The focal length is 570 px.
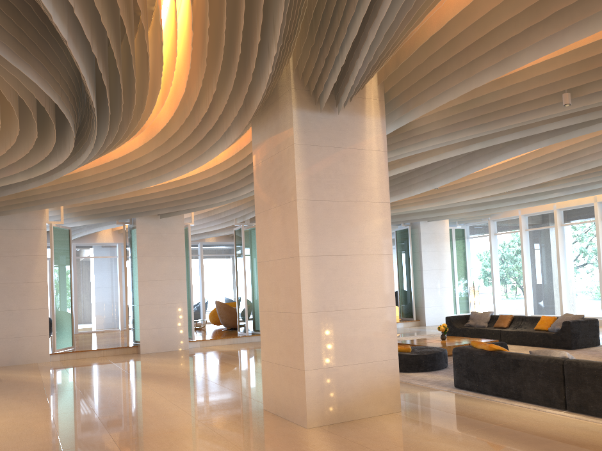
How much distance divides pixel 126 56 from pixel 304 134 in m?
2.90

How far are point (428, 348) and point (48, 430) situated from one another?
19.9 ft

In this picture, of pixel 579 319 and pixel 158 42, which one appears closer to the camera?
pixel 158 42

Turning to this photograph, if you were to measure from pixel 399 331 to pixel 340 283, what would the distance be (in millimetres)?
11560

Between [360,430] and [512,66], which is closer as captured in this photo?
[512,66]

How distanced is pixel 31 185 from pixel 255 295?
25.6 ft

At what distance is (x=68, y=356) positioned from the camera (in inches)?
557

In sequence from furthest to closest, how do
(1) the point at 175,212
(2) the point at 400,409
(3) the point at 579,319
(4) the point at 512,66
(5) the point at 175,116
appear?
(1) the point at 175,212 > (3) the point at 579,319 > (5) the point at 175,116 > (2) the point at 400,409 > (4) the point at 512,66

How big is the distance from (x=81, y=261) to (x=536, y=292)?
16.1m

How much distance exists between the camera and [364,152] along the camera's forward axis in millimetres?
6762

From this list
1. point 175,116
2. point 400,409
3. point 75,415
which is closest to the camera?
point 400,409

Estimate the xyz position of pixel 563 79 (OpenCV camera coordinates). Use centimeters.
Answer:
(304, -170, 656)

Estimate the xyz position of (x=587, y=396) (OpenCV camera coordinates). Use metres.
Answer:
(3.05, 1.82, 5.82)

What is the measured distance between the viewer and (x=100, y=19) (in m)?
5.44

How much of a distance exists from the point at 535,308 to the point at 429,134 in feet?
38.8

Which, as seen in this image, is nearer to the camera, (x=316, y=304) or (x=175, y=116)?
(x=316, y=304)

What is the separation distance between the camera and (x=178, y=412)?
722 centimetres

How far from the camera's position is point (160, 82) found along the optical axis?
669cm

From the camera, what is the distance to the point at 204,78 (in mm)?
7197

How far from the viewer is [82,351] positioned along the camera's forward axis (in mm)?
14277

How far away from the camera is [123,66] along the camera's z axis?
7930 mm

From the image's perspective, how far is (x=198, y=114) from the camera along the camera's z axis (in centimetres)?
764

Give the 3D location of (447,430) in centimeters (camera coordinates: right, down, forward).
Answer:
(149, 209, 562)
